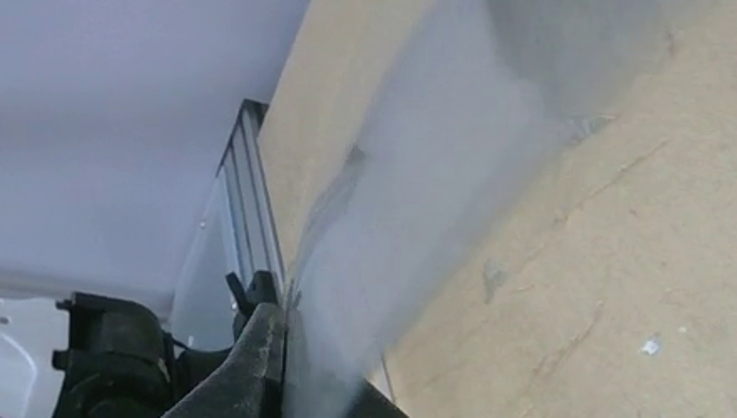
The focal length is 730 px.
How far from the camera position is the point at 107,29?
0.596 m

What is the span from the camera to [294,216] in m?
0.527

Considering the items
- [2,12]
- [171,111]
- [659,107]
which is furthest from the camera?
[171,111]

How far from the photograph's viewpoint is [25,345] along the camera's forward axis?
393 mm

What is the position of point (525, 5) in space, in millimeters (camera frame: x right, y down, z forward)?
(65, -84, 315)

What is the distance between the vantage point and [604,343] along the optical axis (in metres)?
0.245

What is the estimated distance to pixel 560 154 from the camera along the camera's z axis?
28.0 centimetres

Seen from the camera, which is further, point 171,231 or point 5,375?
point 171,231

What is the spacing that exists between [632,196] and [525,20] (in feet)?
0.338

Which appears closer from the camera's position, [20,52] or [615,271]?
[615,271]

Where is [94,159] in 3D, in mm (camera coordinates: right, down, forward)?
(-265, -48, 680)

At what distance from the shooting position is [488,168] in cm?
31.9

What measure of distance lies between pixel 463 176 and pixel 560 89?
0.216ft

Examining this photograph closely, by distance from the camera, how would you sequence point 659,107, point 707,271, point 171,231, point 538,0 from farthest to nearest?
point 171,231 > point 538,0 > point 659,107 > point 707,271

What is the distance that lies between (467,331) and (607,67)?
12.0 centimetres

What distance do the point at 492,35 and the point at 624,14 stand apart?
79mm

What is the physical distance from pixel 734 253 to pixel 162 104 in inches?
21.48

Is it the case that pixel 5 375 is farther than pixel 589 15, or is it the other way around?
pixel 5 375

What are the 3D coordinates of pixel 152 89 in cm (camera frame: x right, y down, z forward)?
(-19.6, -10.8, 64.6)

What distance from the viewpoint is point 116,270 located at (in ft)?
2.576

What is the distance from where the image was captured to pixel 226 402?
0.295ft

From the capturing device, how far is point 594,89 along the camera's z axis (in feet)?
0.886

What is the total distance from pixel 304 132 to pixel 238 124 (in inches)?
6.74
